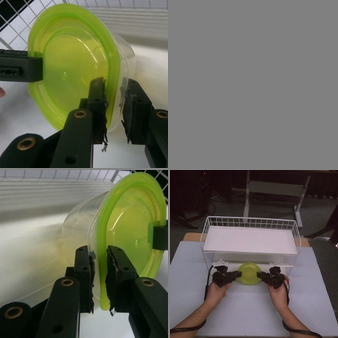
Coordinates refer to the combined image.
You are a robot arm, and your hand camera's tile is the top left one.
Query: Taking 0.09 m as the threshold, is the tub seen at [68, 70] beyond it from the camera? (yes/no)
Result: Yes
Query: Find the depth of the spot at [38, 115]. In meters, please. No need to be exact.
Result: Roughly 0.22 m
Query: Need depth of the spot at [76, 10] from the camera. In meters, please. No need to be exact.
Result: Roughly 0.11 m
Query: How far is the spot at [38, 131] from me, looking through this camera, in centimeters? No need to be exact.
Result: Roughly 20 cm
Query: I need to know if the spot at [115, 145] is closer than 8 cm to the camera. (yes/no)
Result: No
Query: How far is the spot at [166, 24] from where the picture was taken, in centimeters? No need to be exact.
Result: Roughly 19 cm
